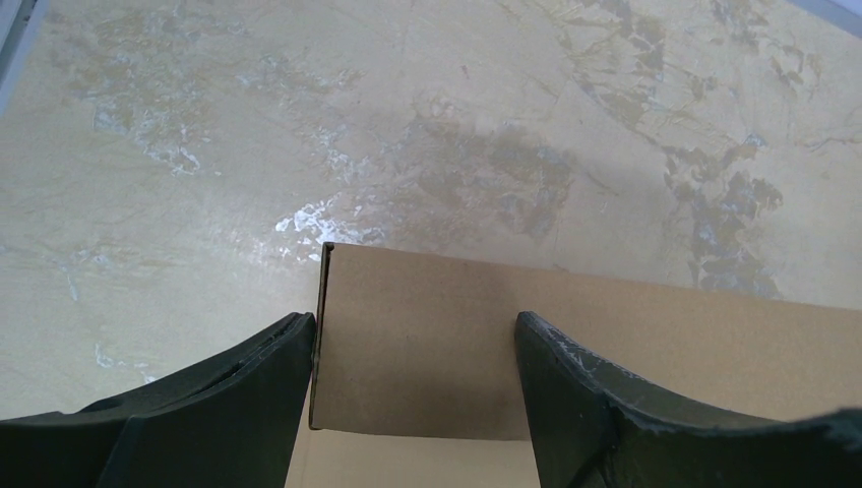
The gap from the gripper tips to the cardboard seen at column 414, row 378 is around 19 mm.
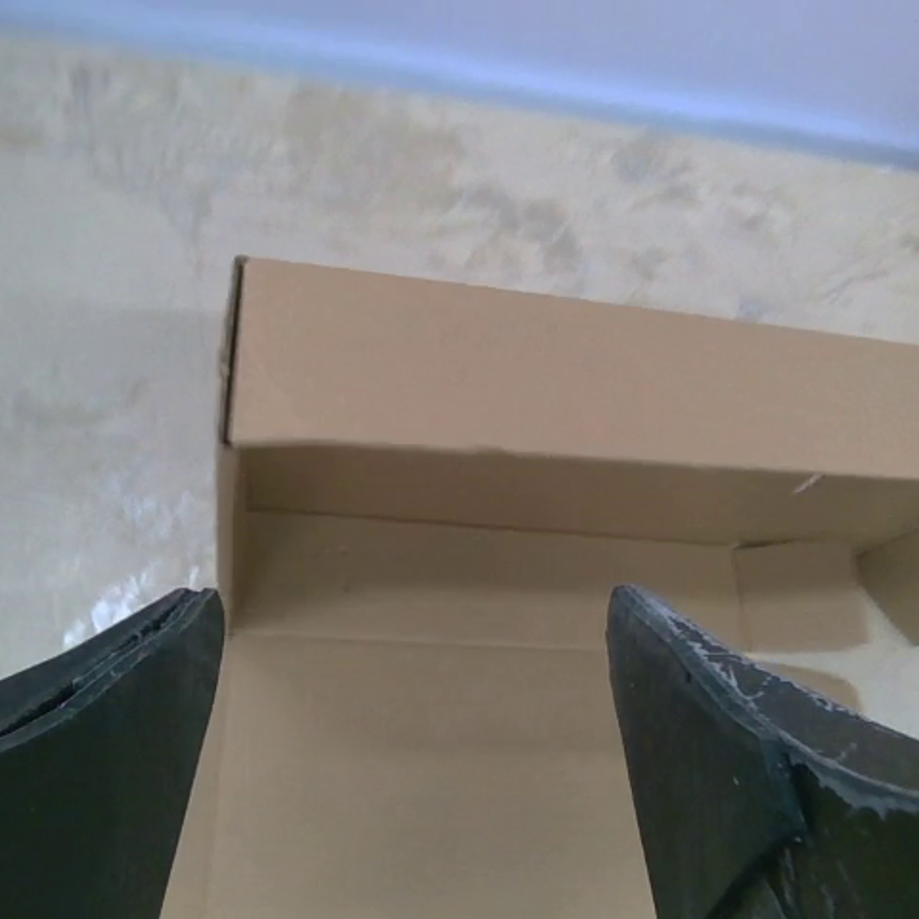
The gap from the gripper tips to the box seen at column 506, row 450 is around 88 mm.
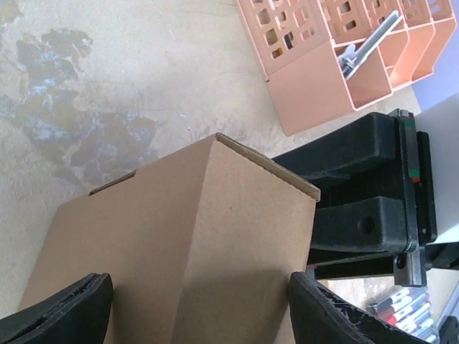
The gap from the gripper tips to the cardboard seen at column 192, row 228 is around 32 mm.
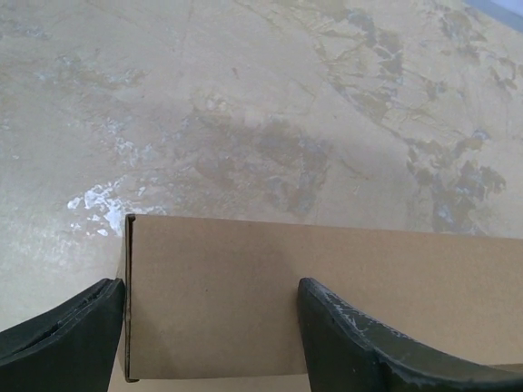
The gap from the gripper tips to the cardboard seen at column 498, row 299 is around 135 mm.
